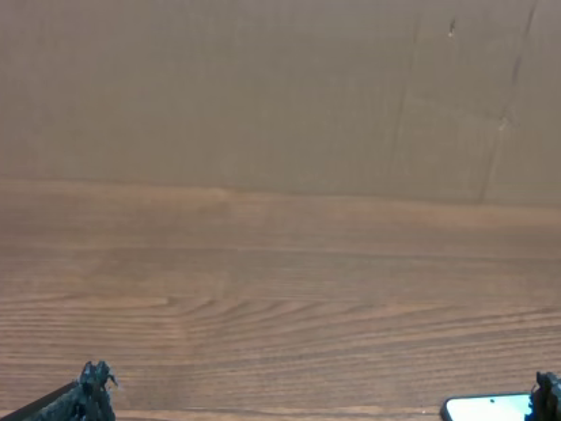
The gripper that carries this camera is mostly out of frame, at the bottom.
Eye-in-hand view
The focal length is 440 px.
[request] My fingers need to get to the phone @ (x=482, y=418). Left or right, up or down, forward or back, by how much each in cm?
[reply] 10.7 right; 16.6 down; 14.6 forward
